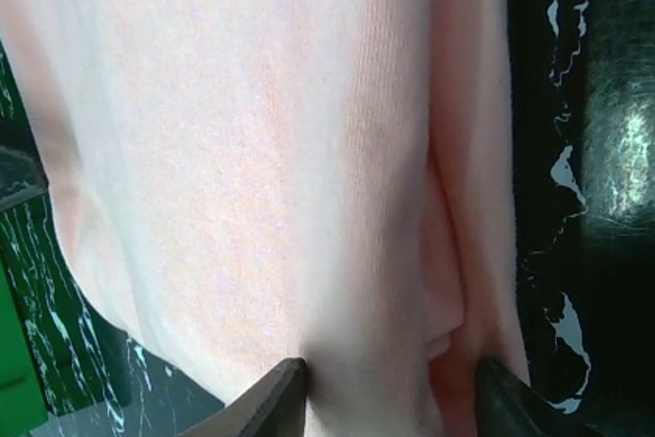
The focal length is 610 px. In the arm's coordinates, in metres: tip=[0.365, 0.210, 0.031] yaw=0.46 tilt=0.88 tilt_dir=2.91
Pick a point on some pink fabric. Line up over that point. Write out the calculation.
Pink fabric: at (267, 97)
Going straight down, the gripper lands at: (388, 375)
Error right in the picture ≈ -0.034 m
Error up in the picture ≈ 0.064 m
Picture right, in the arm's axes = (cos(yaw), sin(yaw)) = (cos(0.46), sin(0.46)) = (0.896, 0.444)
Picture up, in the arm's axes = (-sin(yaw), cos(yaw)) = (-0.444, 0.896)
Move = error right × picture right + error up × picture up = -0.034 × (0.896, 0.444) + 0.064 × (-0.444, 0.896) = (-0.059, 0.042) m
Goal = tip + move = (0.365, 0.210) + (-0.059, 0.042) = (0.306, 0.252) m
Length of the move = √((-0.059)² + 0.042²) = 0.072 m
Lined up before moving (within 0.02 m)? 0.072 ≥ 0.02, so no
